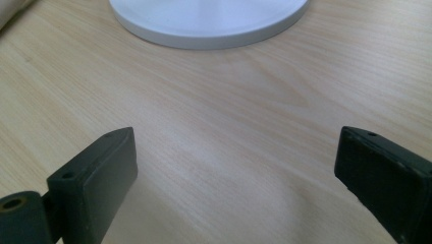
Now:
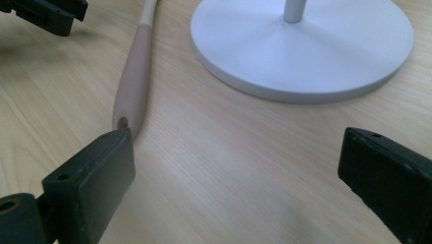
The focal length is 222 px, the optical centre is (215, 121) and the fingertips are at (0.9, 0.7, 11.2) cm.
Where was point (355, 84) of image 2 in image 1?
[255, 28]
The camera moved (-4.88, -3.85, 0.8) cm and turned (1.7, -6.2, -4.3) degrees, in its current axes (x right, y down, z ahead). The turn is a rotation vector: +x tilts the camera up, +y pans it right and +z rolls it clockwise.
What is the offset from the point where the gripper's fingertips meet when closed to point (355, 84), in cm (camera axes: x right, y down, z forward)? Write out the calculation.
Match in image 1: (255, 28)
Lens distortion: small
With the camera's turn undone = (255, 28) rotated by (-1.7, 6.2, 4.3) degrees = (287, 37)
Shift in x = 287 − 355 = -68 px
Pixels from centre = 287 − 215 = 72 px
Depth = (focal length × move right − pixels from centre × move ahead) ÷ shift = (222 × (-4.88) − 72 × 0.8) ÷ (-68) = (-1083.36 − 57.6) ÷ (-68) = -1140.96 ÷ (-68) = 16.8 cm
Right of the camera = (x − centre x) × depth ÷ focal length = (355 − 215) × 16.8 ÷ 222 = 10.6 cm
Down from the camera = (y − centre y) × depth ÷ focal length = (84 − 121) × 16.8 ÷ 222 = -2.8 cm
Offset = (right, down, depth) − fingertips = (10.6, -2.8, 16.8) − (0.9, 0.7, 11.2) = (9.7, -3.5, 5.6) cm
Would the fingertips close on that exact spot? no
